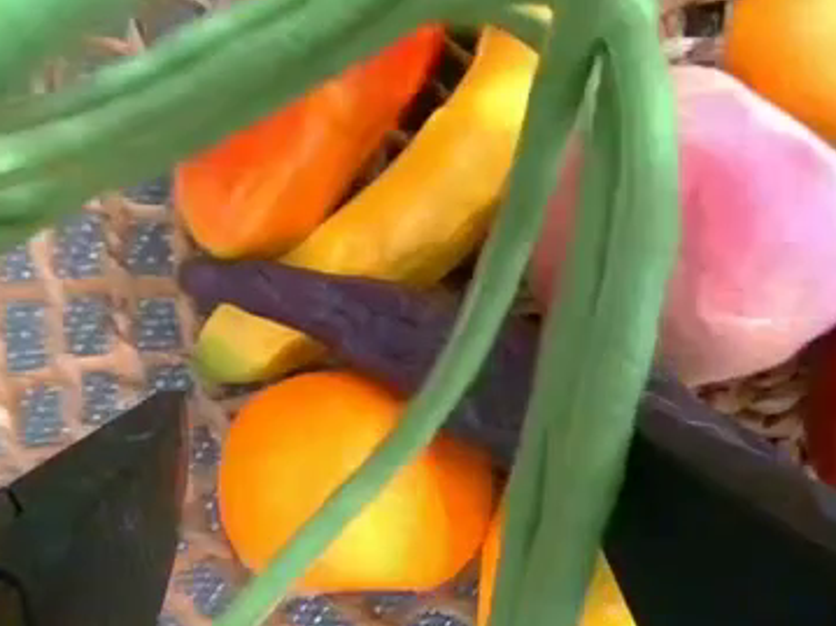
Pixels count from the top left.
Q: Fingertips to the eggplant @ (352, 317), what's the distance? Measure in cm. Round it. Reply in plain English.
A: My estimate: 8 centimetres.
